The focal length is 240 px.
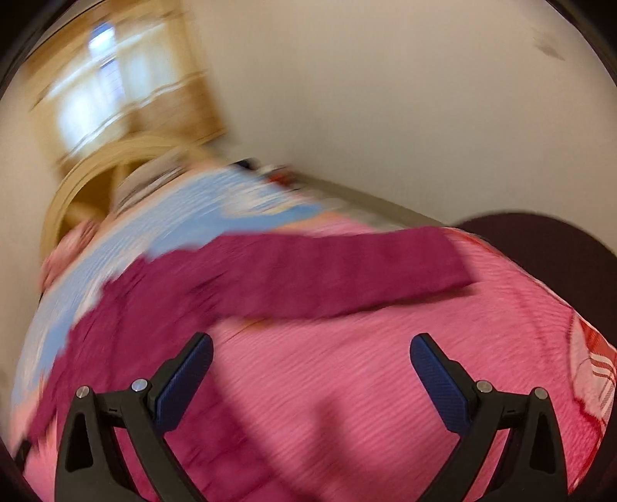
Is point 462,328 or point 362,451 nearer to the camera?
point 362,451

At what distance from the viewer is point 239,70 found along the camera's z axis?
141.1 cm

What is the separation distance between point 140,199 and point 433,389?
1638 mm

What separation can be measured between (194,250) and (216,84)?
5.985 ft

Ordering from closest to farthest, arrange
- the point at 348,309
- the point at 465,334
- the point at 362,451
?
the point at 362,451 < the point at 465,334 < the point at 348,309

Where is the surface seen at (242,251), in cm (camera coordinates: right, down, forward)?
(-10.6, -2.4, 35.8)

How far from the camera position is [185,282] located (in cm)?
34.9

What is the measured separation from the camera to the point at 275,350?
24.2cm

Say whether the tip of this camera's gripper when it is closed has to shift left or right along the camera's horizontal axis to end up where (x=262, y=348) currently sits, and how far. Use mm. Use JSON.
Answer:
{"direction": "left", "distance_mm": 54}

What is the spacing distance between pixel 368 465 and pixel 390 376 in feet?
0.28

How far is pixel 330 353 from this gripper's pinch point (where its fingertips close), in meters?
0.11

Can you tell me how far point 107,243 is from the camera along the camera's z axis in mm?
793

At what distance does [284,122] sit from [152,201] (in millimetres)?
1303

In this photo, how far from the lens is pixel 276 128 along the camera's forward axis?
1882 millimetres

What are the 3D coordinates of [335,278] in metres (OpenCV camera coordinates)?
(0.029, 0.013, 0.287)

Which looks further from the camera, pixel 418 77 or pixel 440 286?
pixel 418 77

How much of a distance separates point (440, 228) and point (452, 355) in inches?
6.94

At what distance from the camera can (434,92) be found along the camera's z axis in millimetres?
777

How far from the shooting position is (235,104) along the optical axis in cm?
156.2

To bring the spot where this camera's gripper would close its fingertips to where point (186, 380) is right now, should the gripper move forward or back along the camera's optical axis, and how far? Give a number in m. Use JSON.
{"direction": "back", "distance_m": 0.051}

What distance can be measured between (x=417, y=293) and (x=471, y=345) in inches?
3.21

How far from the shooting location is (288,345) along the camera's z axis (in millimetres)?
242

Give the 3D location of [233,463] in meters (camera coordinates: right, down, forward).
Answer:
(-0.071, 0.178, 0.153)

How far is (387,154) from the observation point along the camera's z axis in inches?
47.81

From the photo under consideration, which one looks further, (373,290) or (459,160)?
(459,160)

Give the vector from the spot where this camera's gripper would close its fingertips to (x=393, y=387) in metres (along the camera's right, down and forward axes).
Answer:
(0.072, 0.070, 0.055)

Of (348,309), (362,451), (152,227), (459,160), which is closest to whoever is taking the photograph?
(362,451)
